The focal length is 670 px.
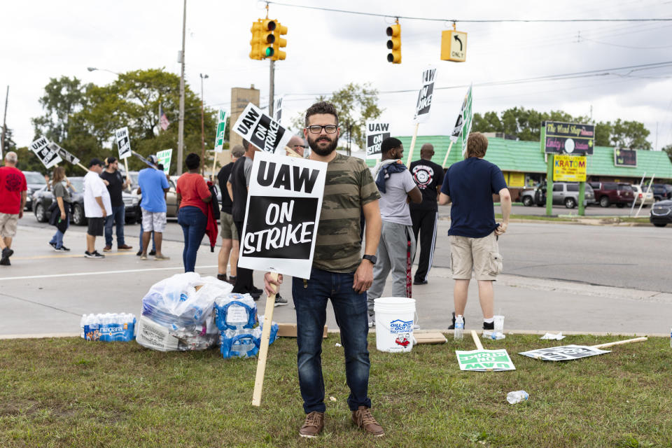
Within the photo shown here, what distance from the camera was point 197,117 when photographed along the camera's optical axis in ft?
212

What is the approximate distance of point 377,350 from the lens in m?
5.92

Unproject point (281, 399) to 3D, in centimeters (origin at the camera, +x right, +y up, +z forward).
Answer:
(-37, -121, 459)

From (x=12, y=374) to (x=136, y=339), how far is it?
1170 millimetres

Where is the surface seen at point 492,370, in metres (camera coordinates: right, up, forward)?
(1.23, -1.15, 5.25)

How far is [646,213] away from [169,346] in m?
38.0

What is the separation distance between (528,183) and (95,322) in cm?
5427

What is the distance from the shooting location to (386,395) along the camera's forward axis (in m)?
4.71

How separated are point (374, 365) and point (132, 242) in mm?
12522

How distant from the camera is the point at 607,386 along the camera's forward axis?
4781 mm

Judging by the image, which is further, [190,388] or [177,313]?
[177,313]

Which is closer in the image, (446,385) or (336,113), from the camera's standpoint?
(336,113)

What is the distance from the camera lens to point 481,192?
20.8 ft

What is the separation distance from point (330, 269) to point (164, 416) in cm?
143

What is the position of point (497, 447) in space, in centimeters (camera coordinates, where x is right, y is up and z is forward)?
(90, -125, 372)

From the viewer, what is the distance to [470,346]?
6062 mm

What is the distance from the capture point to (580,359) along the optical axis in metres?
5.56

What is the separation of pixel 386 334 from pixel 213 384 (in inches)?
65.6

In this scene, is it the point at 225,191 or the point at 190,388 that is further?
the point at 225,191

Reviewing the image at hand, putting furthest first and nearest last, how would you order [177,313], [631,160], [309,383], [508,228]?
[631,160] > [508,228] > [177,313] > [309,383]

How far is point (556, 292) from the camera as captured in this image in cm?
951

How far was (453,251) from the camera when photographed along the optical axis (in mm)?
6613

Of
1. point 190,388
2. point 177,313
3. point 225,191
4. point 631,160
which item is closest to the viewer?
point 190,388
